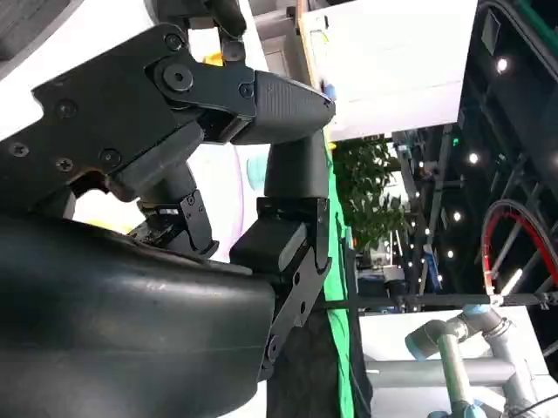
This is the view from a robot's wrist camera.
Find the depth of pixel (382,93).
A. 11.7 ft
B. 8.0 ft
Answer: B
If I'm looking through this camera, how far away is pixel (354,357)?
A. 6.7 ft
B. 3.6 ft
Answer: B
Pixel (327,306) is how far from the camera?
A. 5.0 ft
B. 3.0 ft
C. 1.8 ft
D. 1.1 ft
Answer: B
I'm trying to figure out if pixel (335,293) or pixel (542,228) is closer to the camera. Which?
A. pixel (542,228)
B. pixel (335,293)
Answer: B
